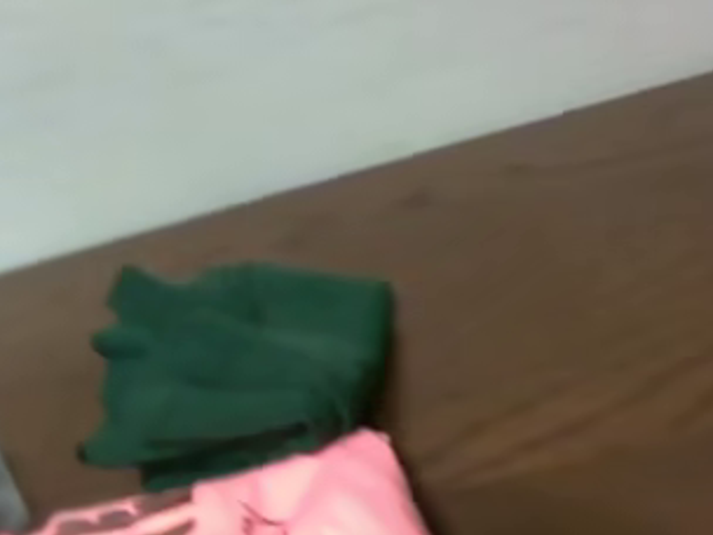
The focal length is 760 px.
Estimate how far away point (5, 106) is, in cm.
60.3
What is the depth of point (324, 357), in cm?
35.7
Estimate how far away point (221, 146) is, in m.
0.620
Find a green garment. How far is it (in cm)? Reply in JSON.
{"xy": [245, 350], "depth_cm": 35.8}
